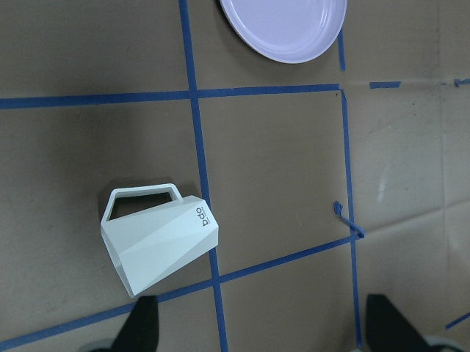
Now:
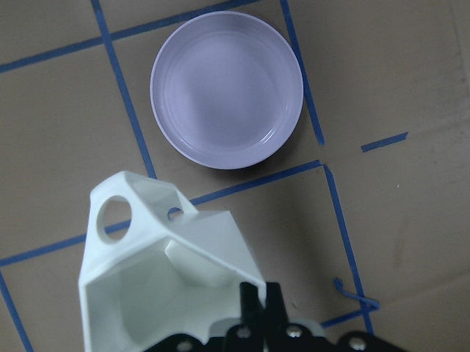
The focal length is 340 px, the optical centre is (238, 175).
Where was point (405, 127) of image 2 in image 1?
[400, 76]
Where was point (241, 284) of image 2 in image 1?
on the gripper
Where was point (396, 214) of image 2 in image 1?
[385, 152]
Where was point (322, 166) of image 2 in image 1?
[340, 90]
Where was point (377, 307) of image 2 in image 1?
[362, 235]
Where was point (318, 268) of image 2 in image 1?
[323, 190]
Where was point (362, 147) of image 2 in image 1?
[370, 84]
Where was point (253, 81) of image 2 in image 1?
out of view
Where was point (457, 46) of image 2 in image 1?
[437, 24]
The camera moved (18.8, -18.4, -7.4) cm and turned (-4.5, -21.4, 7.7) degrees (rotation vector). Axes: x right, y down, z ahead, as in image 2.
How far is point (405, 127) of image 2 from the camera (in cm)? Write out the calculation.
In image 1: (400, 76)
Lens distortion: small
Without the rotation = (400, 76) rotated by (4.5, 21.4, -7.7) degrees = (586, -30)
Disparity in x = 586 - 405 = 181 px
Pixels from centre = 586 - 238 = 348 px
Depth = (focal length * move right - pixels from centre * move ahead) / disparity = (340 * 18.8 - 348 * (-7.4)) / 181 = (6392 - (-2575.2)) / 181 = 8967.2 / 181 = 49.5 cm
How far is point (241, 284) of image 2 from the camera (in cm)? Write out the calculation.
In image 1: it moves with the camera, so can't triangulate
Depth by eye ≈ 15.5 cm
